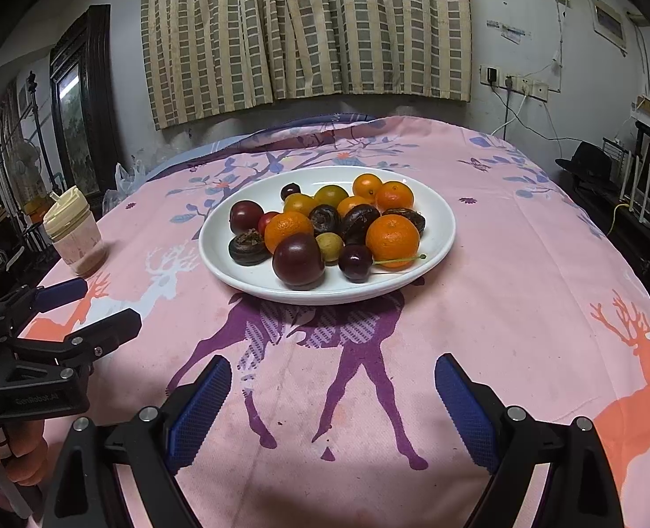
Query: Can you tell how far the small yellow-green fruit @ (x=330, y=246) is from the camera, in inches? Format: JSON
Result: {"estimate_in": 9.0}
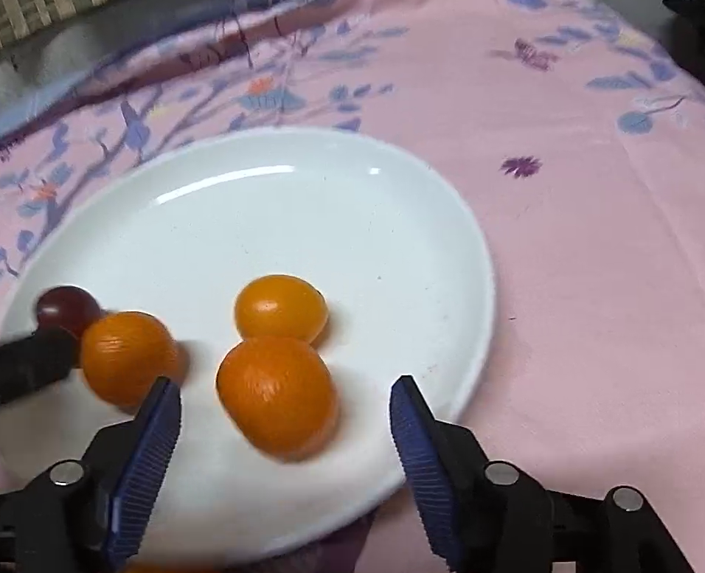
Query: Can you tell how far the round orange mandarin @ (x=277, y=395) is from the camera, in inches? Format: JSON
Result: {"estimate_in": 5.6}
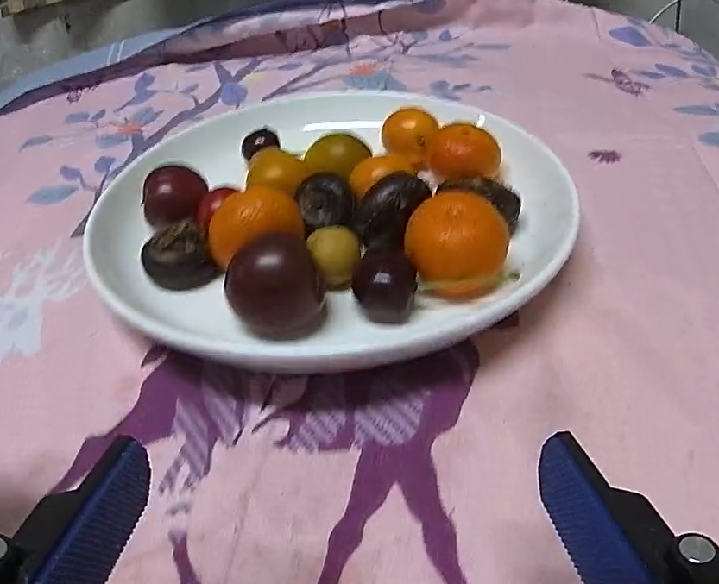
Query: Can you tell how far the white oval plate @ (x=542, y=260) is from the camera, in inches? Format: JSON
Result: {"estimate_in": 8.6}
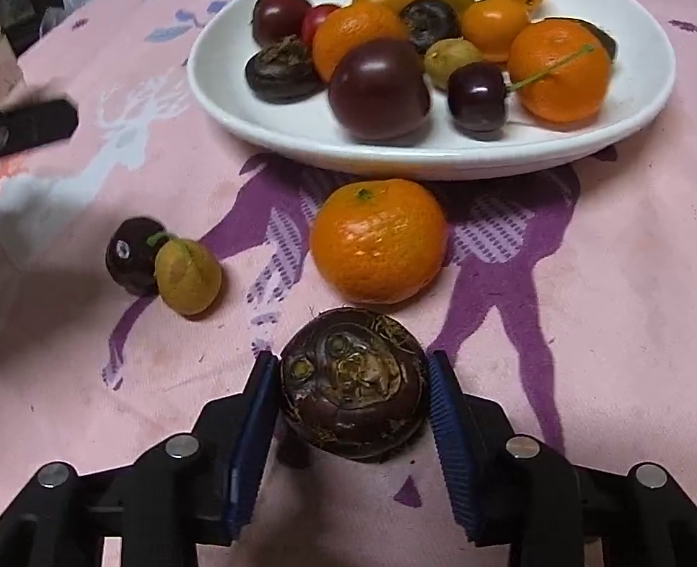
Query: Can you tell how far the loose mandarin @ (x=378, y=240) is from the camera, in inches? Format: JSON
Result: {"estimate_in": 5.0}
